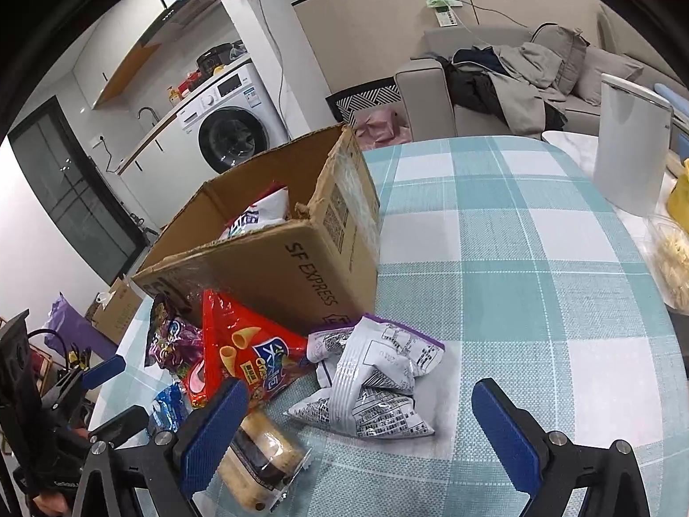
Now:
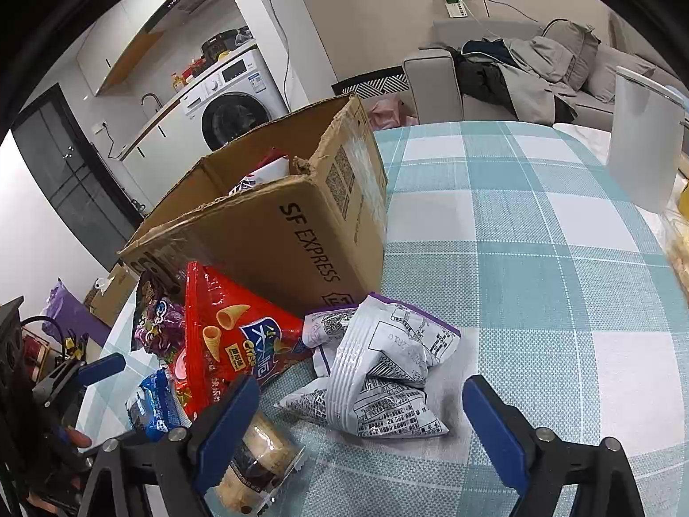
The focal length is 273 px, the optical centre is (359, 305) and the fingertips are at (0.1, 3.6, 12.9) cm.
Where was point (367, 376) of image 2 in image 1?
[363, 386]
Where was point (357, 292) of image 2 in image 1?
[353, 314]
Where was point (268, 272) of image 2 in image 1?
[275, 297]
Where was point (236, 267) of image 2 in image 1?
[246, 293]
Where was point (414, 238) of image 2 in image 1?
[405, 259]
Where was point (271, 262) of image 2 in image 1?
[277, 289]
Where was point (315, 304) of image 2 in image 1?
[316, 324]
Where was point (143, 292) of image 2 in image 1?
[156, 312]
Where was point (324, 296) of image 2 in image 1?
[324, 317]
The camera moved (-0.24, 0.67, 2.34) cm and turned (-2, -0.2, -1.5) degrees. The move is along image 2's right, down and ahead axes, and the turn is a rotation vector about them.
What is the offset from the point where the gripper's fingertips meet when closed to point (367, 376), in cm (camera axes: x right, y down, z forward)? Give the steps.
Same point in image 1: (363, 386)
Lens distortion: small
Corrected for the turn = (363, 386) rotated by (2, 0.2, 1.5) degrees = (362, 376)
Shift in x = 362 - 367 = -5 px, too small to triangulate
Estimated depth: about 12.4 cm
Right of the camera = (x - centre x) * depth / focal length = (367 - 359) * 12.4 / 273 = 0.4 cm
Down from the camera = (y - centre y) * depth / focal length = (376 - 305) * 12.4 / 273 = 3.2 cm
From the fingertips = (right, down, depth) - fingertips = (0.4, 3.2, 12.4) - (0.1, 3.6, 12.9) = (0.3, -0.4, -0.5) cm
Would closing now pinch that exact spot? yes
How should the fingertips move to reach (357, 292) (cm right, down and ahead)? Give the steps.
Same point in image 1: (353, 314)
Lens distortion: small
Corrected for the turn = (353, 314) rotated by (2, 0.2, 1.5) degrees = (354, 304)
Shift in y = 304 - 292 = 12 px
Pixels from centre = 304 - 305 = -1 px
Depth = (focal length * move down - pixels from centre * move ahead) / shift = (273 * 0.67 - (-1) * 2.34) / 12 = (182.91 - (-2.34)) / 12 = 185.25 / 12 = 15.4 cm
Right of the camera = (x - centre x) * depth / focal length = (357 - 359) * 15.4 / 273 = -0.1 cm
Down from the camera = (y - centre y) * depth / focal length = (292 - 305) * 15.4 / 273 = -0.7 cm
From the fingertips = (right, down, depth) - fingertips = (-0.1, -0.7, 15.4) - (0.1, 3.6, 12.9) = (-0.2, -4.3, 2.5) cm
Would closing now pinch that exact spot? no
